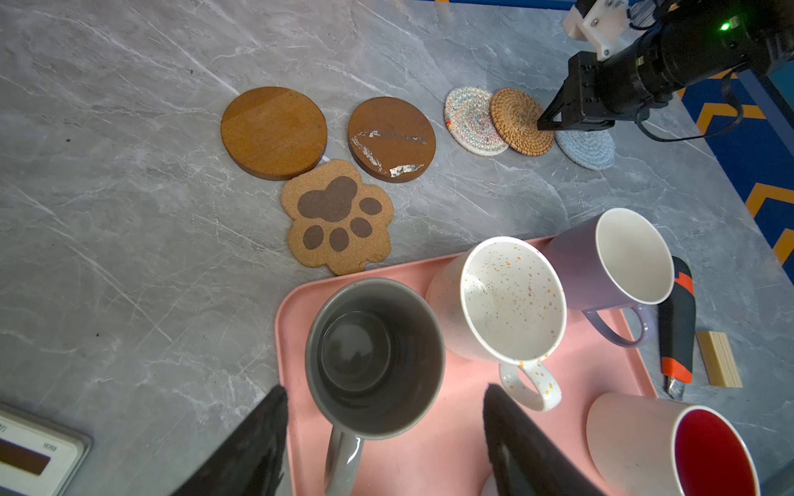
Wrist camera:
### Measure the pink tray at 434,460 to the tall grey mug at 635,274, straight line. (in centimetres)
A straight line from the pink tray at 434,460 to the tall grey mug at 635,274 would be 26.4 cm long.

### narrower than 5.1 cm, the paw coaster at 340,211? Yes or no?
no

